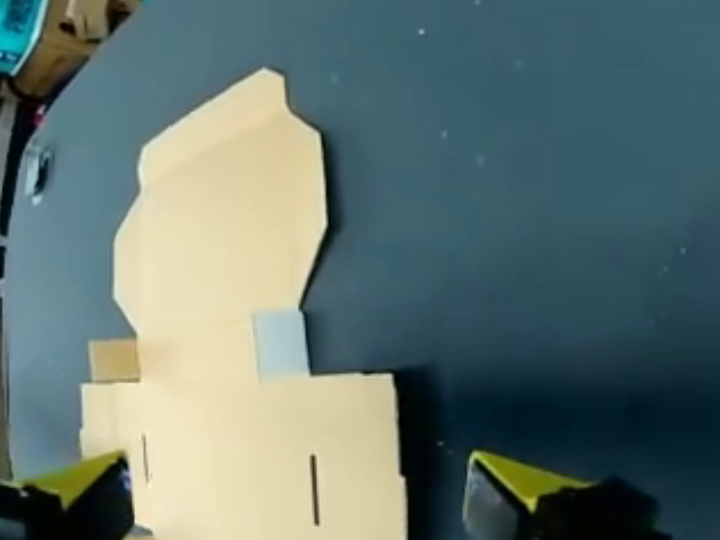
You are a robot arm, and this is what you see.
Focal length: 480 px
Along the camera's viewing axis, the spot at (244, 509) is 0.292 metres out.
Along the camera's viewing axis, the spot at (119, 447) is 0.389 metres out.
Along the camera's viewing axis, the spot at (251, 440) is 0.296 metres out.
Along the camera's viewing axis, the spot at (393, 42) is 0.271 metres out.
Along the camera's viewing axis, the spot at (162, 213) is 0.388 metres out.
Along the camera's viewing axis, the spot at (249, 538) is 0.286 metres out.
